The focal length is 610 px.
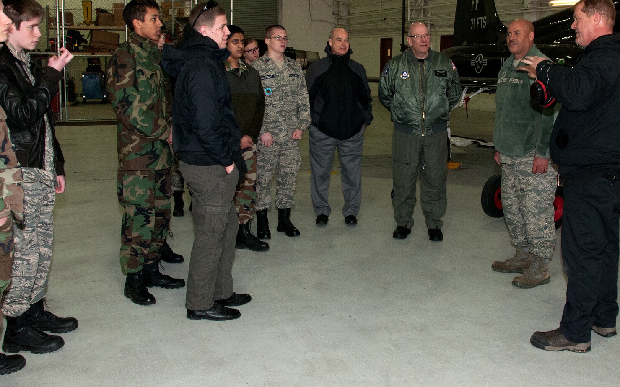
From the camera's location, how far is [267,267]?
4396 millimetres

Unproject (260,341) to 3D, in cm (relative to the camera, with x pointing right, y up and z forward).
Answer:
(-26, -77, 319)

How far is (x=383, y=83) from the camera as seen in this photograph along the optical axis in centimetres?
506

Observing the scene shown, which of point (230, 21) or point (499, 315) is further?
point (230, 21)

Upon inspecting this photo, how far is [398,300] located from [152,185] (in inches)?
65.1

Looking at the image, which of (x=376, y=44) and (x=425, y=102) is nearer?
(x=425, y=102)

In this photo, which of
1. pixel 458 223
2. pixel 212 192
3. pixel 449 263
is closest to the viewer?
pixel 212 192

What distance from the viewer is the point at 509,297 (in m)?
3.80

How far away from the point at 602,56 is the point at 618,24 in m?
4.12

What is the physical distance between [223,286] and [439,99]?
7.74ft

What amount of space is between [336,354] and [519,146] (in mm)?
1901

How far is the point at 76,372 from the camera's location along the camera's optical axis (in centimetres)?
287

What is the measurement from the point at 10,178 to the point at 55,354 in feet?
3.38

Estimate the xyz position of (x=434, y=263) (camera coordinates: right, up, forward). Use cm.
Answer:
(92, -52, 446)

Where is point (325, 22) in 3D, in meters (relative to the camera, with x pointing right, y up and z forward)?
(0.68, 7.31, 25.71)

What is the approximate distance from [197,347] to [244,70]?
6.71 ft

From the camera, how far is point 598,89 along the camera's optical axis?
9.05ft

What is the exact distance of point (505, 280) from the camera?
162 inches

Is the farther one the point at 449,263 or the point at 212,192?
the point at 449,263

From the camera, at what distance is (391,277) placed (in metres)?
4.17

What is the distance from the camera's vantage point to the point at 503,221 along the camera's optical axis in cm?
563

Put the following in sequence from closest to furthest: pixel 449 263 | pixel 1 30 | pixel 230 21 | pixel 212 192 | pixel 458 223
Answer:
pixel 1 30
pixel 212 192
pixel 449 263
pixel 458 223
pixel 230 21

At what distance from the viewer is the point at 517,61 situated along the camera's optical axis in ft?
13.1
